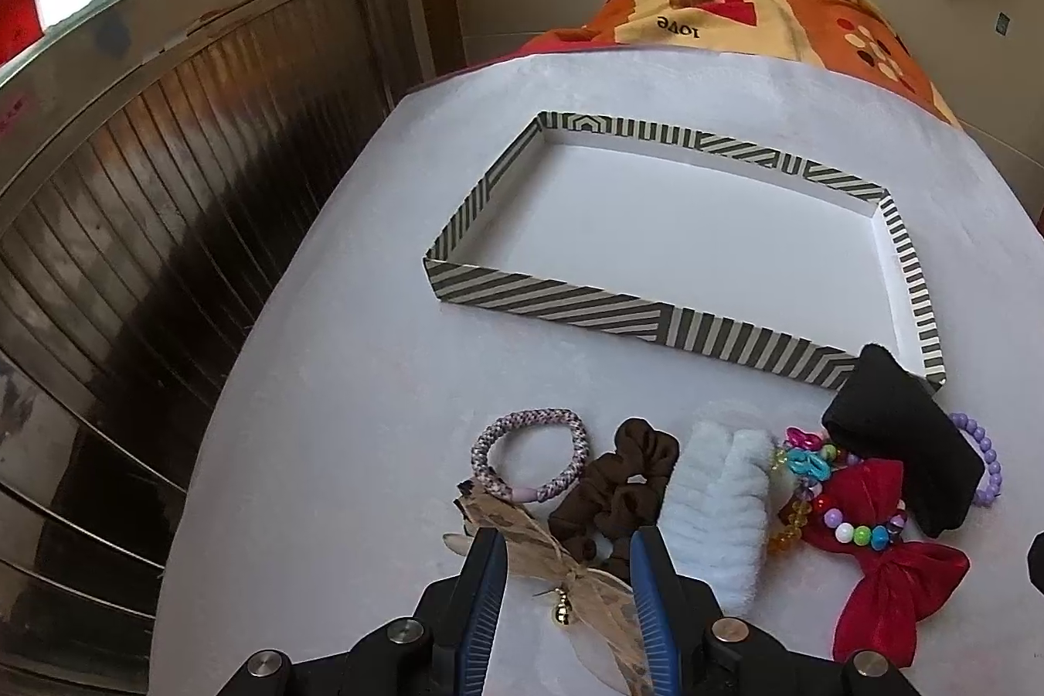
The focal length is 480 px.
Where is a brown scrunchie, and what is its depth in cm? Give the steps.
Pixel: (610, 505)
Edges: (581, 476), (657, 513)
Span in the image = sqrt((657 - 581)^2 + (513 - 476)^2) = 85 px
Physical span ≈ 4.0 cm
Distance = focal length * physical span / span in the image = 480 * 4.0 / 85 = 22.6 cm
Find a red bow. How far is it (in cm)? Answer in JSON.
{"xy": [906, 585], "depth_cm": 17.7}
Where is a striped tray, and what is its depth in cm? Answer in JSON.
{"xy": [460, 281], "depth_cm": 27.6}
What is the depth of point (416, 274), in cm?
31.2
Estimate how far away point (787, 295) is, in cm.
29.5
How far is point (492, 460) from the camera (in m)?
0.242
